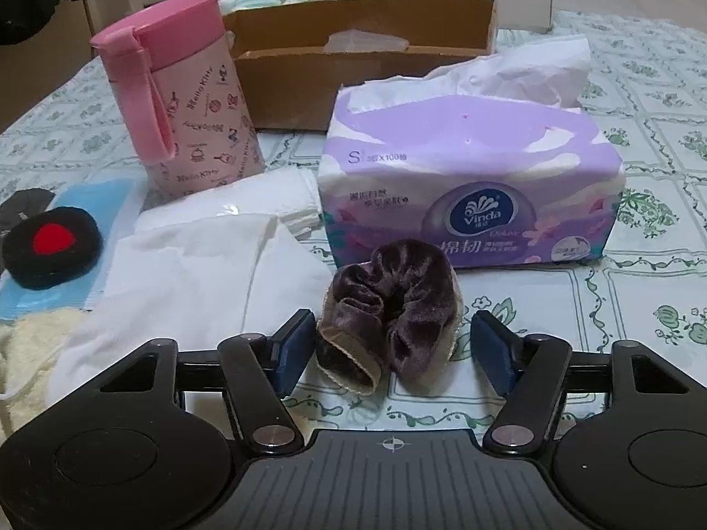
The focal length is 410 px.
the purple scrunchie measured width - 4.9 centimetres
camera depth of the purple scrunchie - 14.3 centimetres
